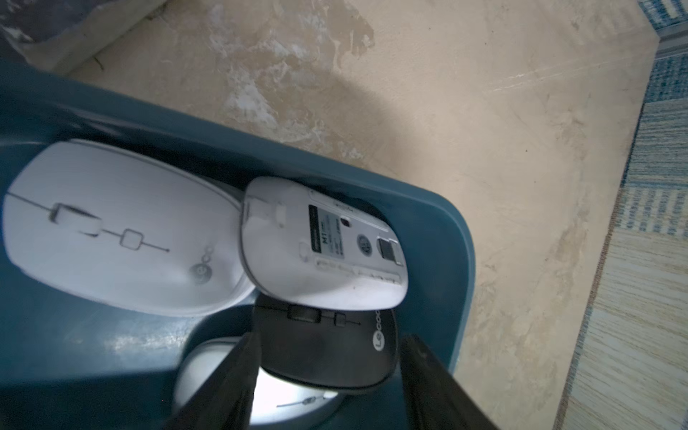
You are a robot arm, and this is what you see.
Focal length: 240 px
### How far do I need to slide sideways to line up with the overturned white mouse located at 320,241, in metres?
Left: 0.006 m.

### Could you tell me the side and height adjustment to line the gripper up with the black mouse located at 323,350?
A) left: 0.005 m; down: 0.024 m
B) left: 0.005 m; up: 0.024 m
A) left: 0.005 m; down: 0.024 m

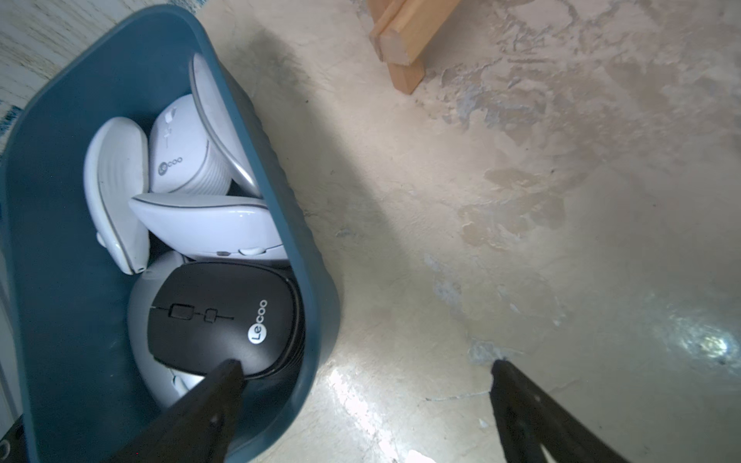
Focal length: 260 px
### How far do I need to slide sideways to line up with the storage box located at 64,280?
A) right: 0.198 m
B) left: 0.198 m
B) left: 0.198 m

